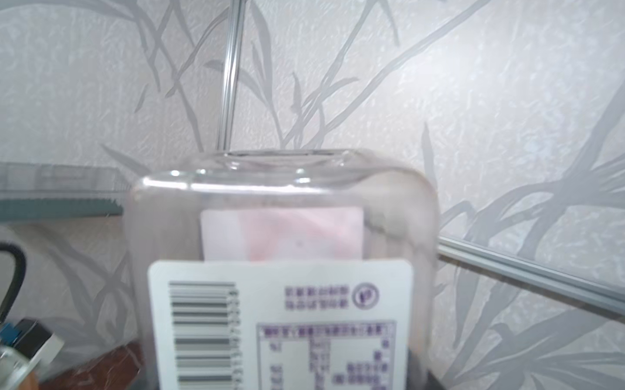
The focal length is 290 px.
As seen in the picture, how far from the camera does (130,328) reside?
773 mm

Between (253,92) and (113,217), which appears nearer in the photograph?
(113,217)

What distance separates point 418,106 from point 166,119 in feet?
1.988

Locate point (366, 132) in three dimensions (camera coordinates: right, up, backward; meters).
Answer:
(0.115, 0.132, -0.668)

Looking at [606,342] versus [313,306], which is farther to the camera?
[606,342]

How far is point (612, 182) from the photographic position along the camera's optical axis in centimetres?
48.0

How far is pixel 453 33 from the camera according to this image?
0.567 meters

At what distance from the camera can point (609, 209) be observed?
1.585ft

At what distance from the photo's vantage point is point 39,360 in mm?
296

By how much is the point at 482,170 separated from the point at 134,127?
0.751 metres

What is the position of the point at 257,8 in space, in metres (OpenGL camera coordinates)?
(-0.159, 0.497, -0.801)

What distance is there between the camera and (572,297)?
483 mm

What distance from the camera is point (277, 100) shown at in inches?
31.04

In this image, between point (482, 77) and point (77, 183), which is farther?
point (77, 183)

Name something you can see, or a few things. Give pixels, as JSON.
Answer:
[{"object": "clear square plastic bottle", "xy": [282, 280]}]

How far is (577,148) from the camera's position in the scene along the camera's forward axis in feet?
1.629

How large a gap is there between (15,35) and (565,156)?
37.26 inches

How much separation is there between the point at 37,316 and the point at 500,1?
107.0cm
